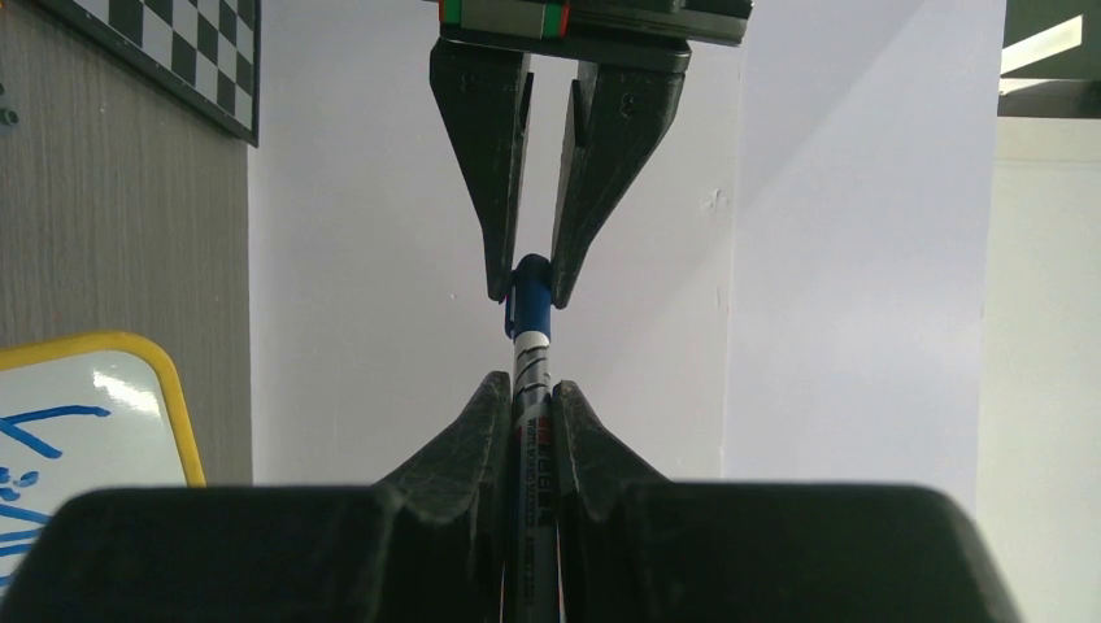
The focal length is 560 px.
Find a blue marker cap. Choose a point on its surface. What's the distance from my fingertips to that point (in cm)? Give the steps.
Where the fingertips would meet: pixel (531, 386), depth ≈ 14.9 cm
Blue marker cap: pixel (529, 299), depth ≈ 17.3 cm
Ahead = object depth − fingertip depth = 17.3 − 14.9 = 2.4 cm
Right of the fingertips ≈ -0.1 cm
Down from the fingertips ≈ -2.4 cm
Total distance = √(ahead² + right² + down²) = √(2.4² + (-0.1)² + (-2.4)²) = 3.4 cm
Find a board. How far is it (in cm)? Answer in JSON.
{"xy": [94, 412], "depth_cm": 18.3}
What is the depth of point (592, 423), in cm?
10.7
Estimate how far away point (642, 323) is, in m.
0.70
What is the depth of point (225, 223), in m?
0.59
